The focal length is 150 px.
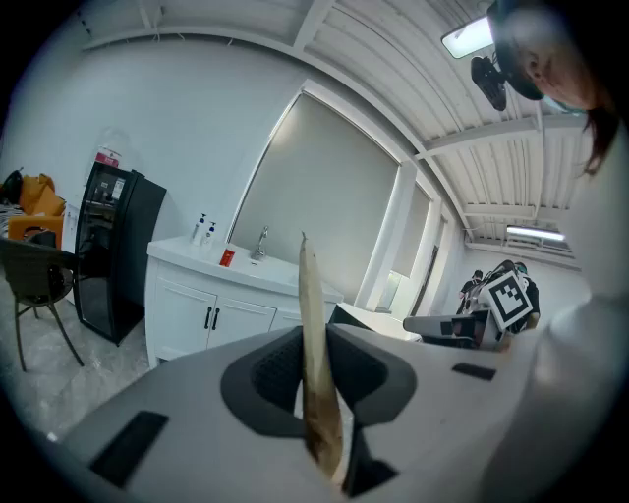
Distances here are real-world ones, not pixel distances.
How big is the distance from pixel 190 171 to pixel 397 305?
311.3cm

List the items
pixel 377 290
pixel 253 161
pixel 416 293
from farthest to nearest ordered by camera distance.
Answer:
pixel 416 293 > pixel 377 290 > pixel 253 161

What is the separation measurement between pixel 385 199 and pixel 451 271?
2.68m

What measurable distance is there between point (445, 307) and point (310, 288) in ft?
14.00

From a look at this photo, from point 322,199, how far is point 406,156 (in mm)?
1432

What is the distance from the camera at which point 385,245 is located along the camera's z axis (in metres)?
1.70

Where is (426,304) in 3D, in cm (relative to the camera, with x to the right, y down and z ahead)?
(225.4, 106.1, 250.4)

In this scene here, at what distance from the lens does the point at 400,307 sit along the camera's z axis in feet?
7.32

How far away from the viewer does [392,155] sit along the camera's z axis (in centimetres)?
169.1

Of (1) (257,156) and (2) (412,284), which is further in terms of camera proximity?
(2) (412,284)

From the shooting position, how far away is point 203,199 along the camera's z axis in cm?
85.0

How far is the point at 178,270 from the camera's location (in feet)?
1.59

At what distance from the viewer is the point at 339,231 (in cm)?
153.4

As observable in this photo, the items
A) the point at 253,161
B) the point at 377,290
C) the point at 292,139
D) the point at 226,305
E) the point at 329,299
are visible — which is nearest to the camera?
the point at 226,305

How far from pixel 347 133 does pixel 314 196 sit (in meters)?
0.90

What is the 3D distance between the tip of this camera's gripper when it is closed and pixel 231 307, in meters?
0.66

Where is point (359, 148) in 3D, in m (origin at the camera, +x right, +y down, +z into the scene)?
(0.515, -1.197, 1.480)

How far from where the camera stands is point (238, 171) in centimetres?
91.6

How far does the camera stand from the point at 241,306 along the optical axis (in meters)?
0.62

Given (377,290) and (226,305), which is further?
(377,290)

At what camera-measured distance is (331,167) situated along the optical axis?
1381 mm

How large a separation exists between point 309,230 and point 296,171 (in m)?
0.56

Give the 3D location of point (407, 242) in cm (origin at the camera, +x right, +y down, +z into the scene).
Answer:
(145.1, -15.2, 210.4)

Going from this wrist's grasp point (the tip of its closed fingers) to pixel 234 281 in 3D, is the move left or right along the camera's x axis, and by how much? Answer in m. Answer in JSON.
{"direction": "left", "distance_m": 0.353}

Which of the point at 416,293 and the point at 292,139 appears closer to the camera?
the point at 292,139

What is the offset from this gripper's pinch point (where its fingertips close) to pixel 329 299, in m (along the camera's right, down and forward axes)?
(0.077, 0.216, 0.707)

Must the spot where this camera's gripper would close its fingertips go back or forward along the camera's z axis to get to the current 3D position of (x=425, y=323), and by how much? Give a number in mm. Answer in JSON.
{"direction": "forward", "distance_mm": 63}
